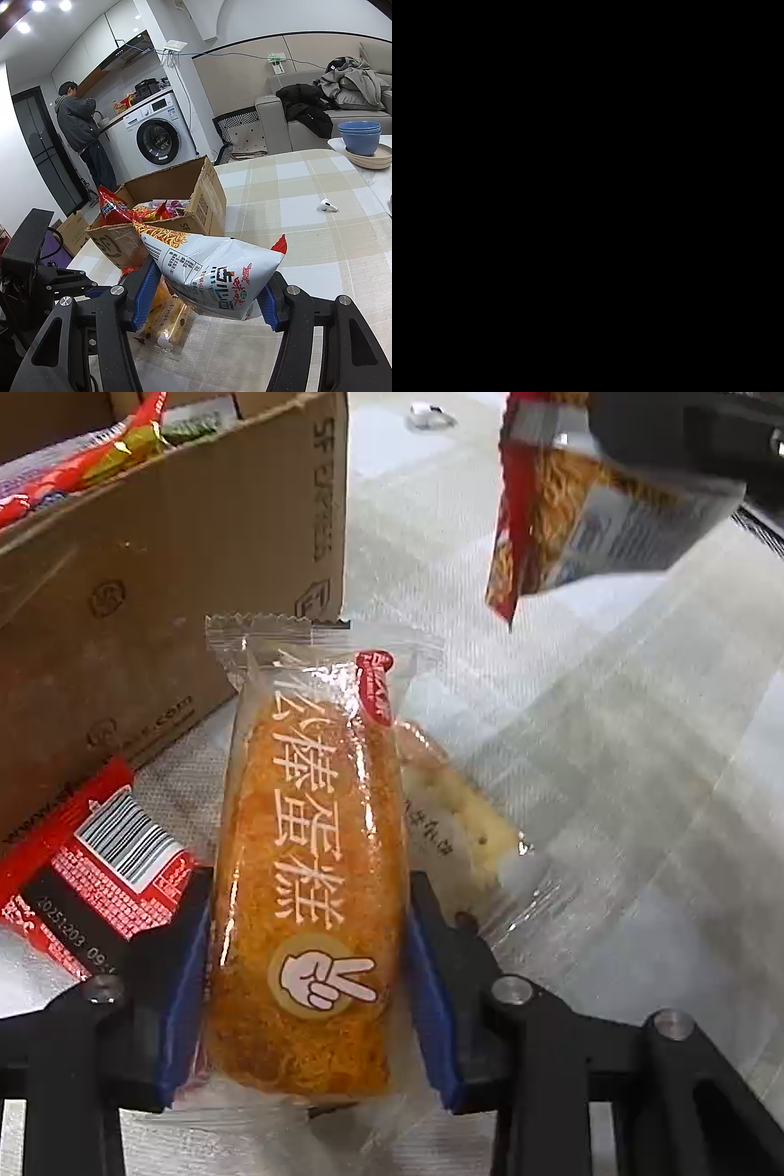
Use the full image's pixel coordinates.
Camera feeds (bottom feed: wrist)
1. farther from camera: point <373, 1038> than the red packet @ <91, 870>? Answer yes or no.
No
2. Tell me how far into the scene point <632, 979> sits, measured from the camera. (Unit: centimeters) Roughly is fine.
It's about 21 centimeters away.
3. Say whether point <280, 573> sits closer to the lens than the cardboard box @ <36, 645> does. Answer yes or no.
No
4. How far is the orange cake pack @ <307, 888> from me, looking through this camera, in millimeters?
Looks like 111 millimeters.
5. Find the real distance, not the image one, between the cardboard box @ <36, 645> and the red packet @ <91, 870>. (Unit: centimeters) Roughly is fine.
Roughly 8 centimeters in a straight line.
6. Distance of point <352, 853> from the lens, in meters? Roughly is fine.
Roughly 0.12 meters.
